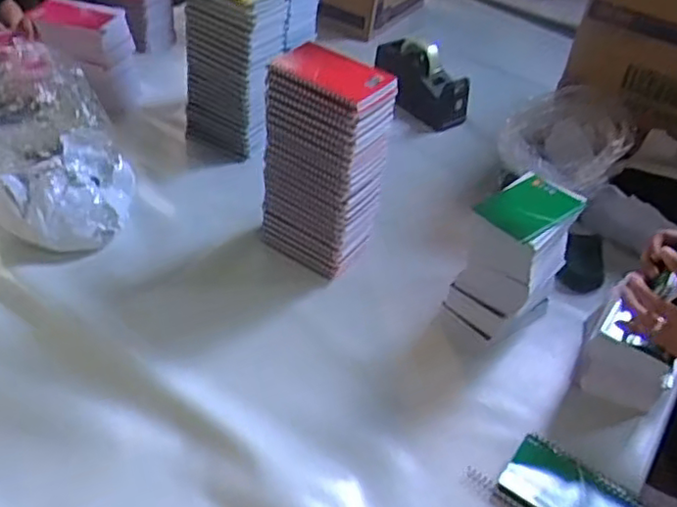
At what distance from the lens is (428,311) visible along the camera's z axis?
86.0 centimetres

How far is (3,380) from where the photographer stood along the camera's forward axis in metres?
0.72

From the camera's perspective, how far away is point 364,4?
1356mm

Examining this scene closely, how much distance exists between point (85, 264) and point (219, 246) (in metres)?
0.18

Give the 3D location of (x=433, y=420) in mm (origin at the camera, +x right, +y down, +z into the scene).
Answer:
(110, 194, 758)

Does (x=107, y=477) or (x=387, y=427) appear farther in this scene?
(x=387, y=427)

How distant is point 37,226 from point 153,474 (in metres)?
0.36

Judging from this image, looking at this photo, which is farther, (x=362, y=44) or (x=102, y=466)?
(x=362, y=44)

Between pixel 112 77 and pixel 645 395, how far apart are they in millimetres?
934

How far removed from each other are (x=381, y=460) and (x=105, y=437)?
0.977 feet

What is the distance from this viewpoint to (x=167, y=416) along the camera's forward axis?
707 millimetres

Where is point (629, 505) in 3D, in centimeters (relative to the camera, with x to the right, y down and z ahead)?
(29.9, 26.0, 68.6)

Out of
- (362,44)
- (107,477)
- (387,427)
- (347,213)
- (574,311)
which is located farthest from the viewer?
(362,44)

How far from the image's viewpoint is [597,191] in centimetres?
96.8

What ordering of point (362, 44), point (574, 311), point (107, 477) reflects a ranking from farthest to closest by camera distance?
point (362, 44) > point (574, 311) > point (107, 477)

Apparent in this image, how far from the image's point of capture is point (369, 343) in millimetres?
834

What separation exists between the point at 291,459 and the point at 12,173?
0.51 meters

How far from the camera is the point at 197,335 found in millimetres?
805

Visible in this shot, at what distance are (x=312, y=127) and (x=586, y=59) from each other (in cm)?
52.7

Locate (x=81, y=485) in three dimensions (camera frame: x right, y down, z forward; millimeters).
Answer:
(-260, 236, 641)

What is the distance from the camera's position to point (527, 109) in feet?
3.13

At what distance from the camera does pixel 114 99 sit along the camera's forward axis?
3.664ft
